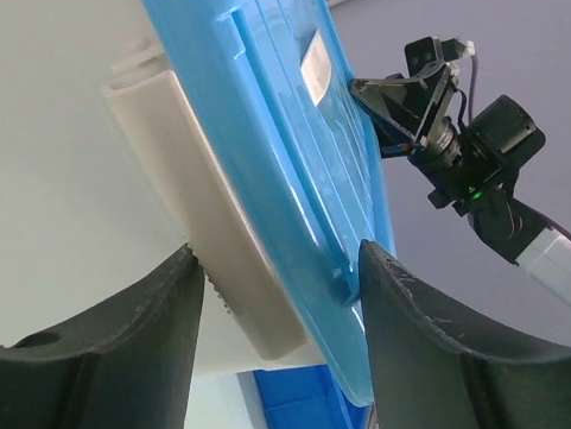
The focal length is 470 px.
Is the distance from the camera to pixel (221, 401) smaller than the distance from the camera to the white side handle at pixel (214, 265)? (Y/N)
N.
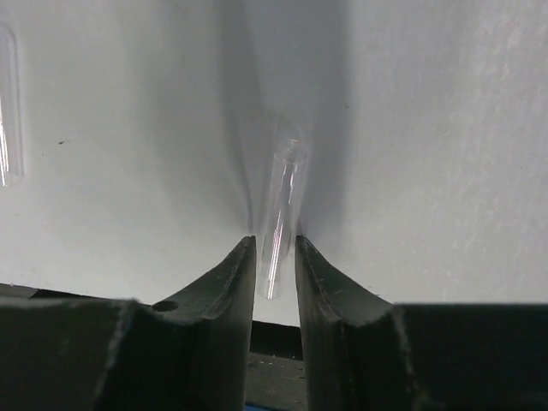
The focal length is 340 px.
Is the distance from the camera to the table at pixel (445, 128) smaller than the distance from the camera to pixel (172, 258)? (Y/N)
Y.
